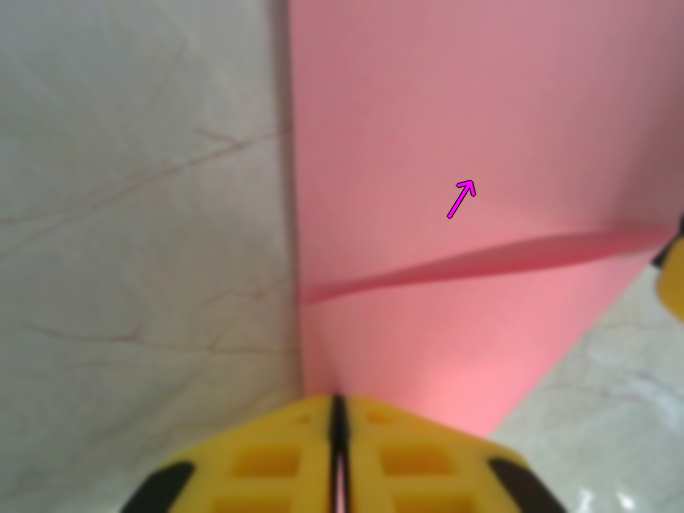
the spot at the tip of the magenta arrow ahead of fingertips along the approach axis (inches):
0.8
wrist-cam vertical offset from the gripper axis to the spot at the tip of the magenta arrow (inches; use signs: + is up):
+1.9
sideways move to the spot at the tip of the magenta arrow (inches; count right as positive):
+1.1
